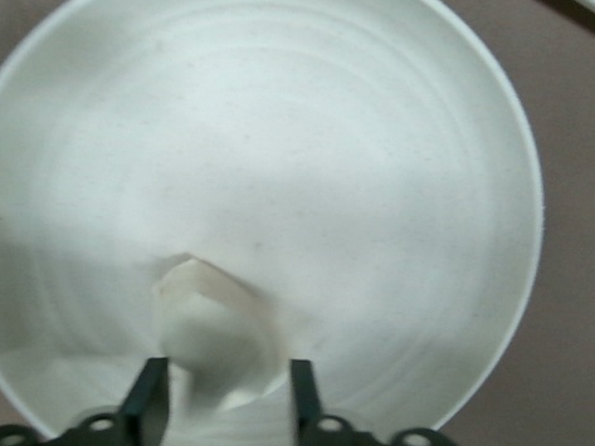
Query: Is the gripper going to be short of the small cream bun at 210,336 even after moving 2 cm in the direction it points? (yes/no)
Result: no
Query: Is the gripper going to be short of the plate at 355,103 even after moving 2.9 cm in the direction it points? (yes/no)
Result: no
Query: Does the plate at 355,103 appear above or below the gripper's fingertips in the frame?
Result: In the frame, the plate at 355,103 is above the gripper's fingertips.
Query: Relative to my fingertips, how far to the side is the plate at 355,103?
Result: Approximately 4.4 cm right.
